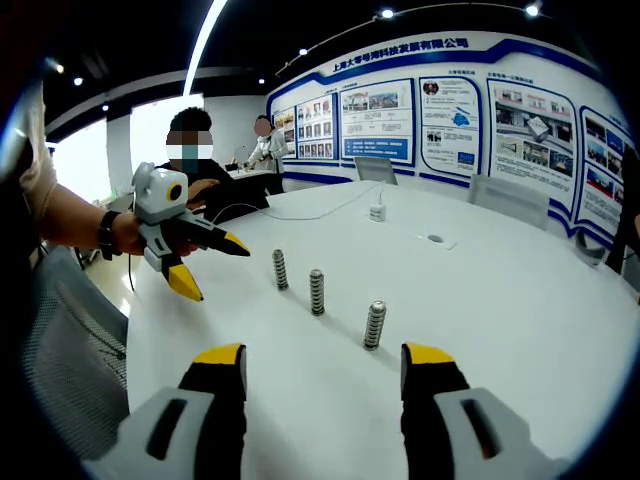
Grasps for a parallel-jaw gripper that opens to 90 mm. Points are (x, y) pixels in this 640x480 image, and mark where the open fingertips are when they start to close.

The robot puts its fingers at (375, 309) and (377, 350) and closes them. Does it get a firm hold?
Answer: Yes

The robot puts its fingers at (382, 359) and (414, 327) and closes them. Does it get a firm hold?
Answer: No

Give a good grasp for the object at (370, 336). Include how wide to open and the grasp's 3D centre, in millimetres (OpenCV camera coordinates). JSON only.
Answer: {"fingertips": [[355, 322], [392, 332]], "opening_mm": 38, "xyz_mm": [48, 77, 187]}

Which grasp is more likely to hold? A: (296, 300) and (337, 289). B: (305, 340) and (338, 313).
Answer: A

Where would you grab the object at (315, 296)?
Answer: [[298, 288], [338, 300]]

